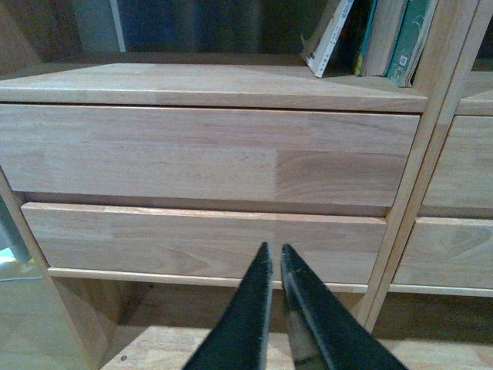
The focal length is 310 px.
how far should the hand go to the side and up or down to be in front of the paperback located at 330,35 -> 0.105 m right and 0.044 m up
How far sideways must you move the gripper to be aligned with the green-edged book located at 408,39? -> 0.195 m right
Vertical misalignment, gripper frame, to the green-edged book located at 408,39: how much and which way? -> 0.041 m up
Along the gripper's forward direction, how far do the fingertips have left to the paperback located at 330,35? -> roughly 0.380 m
